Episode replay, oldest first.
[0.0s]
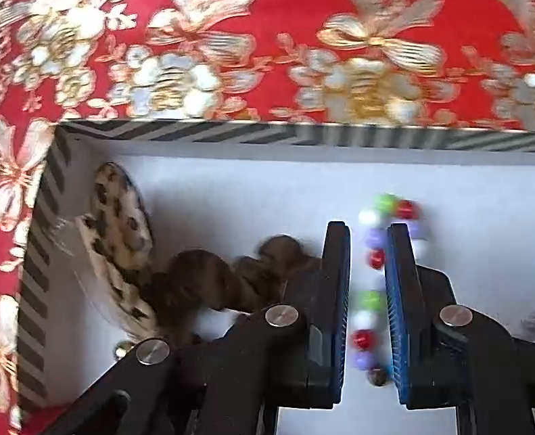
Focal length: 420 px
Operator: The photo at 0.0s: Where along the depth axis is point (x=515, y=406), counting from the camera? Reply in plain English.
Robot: Relative to the camera, point (x=515, y=406) sits at a depth of 54 millimetres.
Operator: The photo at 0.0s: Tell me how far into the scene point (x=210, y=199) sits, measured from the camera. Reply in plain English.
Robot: Point (x=210, y=199) sits 197 millimetres from the camera.
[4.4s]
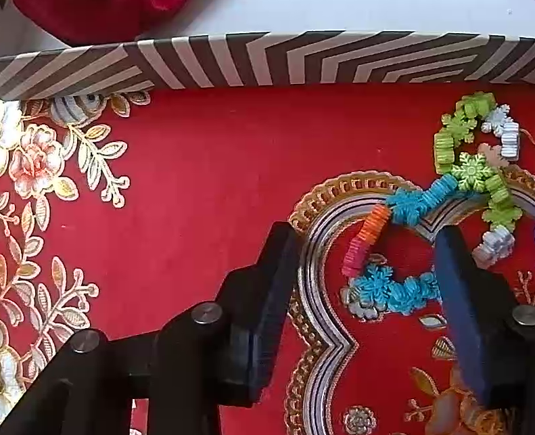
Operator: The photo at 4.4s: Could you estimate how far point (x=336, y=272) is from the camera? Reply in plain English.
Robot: The depth of point (x=336, y=272) is 132 millimetres.
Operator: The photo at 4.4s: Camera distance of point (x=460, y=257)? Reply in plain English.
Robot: The camera sees point (x=460, y=257) at a depth of 98 millimetres.
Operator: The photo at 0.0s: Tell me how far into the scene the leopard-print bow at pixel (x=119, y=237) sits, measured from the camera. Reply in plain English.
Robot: The depth of the leopard-print bow at pixel (x=119, y=237) is 156 millimetres.
